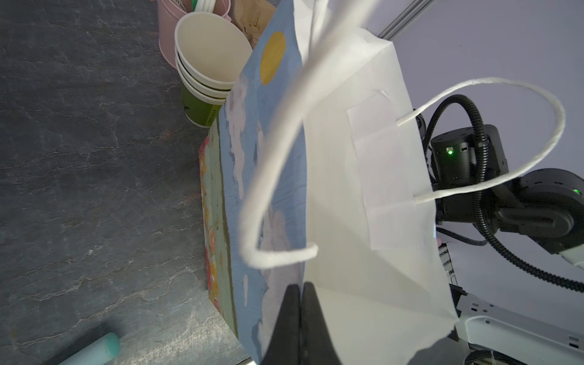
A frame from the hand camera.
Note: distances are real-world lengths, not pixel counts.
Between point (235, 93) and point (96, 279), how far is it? Approximately 28.1 cm.
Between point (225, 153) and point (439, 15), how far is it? Approximately 81.1 cm.
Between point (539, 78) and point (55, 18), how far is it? Approximately 94.4 cm.
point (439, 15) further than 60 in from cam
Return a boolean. False
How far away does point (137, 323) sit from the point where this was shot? Maybe 26.5 cm.
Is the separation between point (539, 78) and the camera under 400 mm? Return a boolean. False
